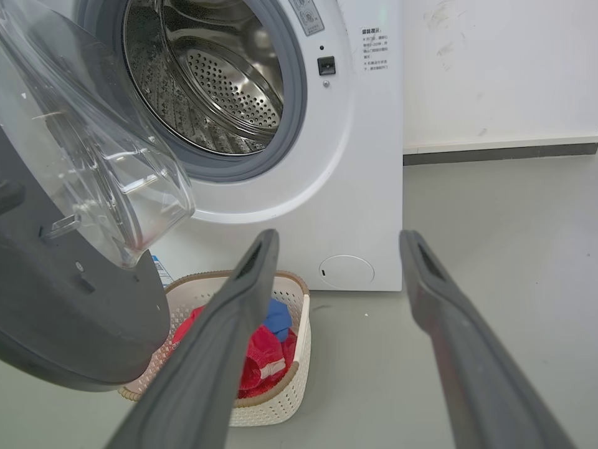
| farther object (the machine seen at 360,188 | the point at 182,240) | The point at 182,240 |
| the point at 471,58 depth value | 0.83 meters |
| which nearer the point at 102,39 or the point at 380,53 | The point at 380,53 |
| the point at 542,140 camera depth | 0.91 meters |
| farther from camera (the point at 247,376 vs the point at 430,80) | The point at 430,80 |
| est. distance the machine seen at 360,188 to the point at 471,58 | 0.67 meters |
